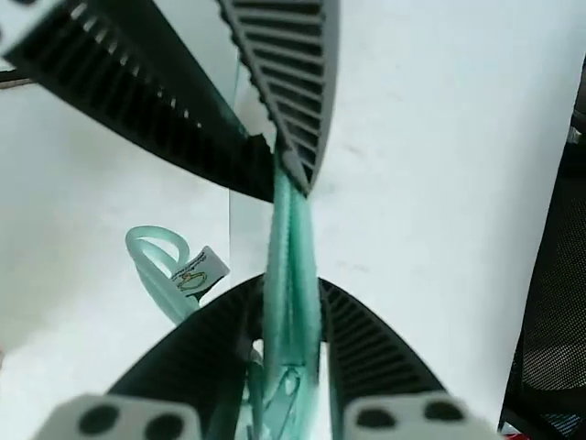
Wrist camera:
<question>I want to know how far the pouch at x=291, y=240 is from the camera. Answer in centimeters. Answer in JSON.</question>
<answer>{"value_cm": 11.4}</answer>
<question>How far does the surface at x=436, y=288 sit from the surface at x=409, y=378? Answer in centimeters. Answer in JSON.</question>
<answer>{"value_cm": 37.5}</answer>
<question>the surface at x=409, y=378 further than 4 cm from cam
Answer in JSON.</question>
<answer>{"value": true}</answer>
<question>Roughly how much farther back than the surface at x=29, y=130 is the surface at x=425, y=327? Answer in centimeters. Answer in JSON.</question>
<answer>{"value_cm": 19.7}</answer>
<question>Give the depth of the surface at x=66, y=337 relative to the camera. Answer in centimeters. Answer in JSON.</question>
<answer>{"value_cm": 26.5}</answer>
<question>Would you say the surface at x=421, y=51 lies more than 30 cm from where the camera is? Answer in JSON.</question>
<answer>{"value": true}</answer>
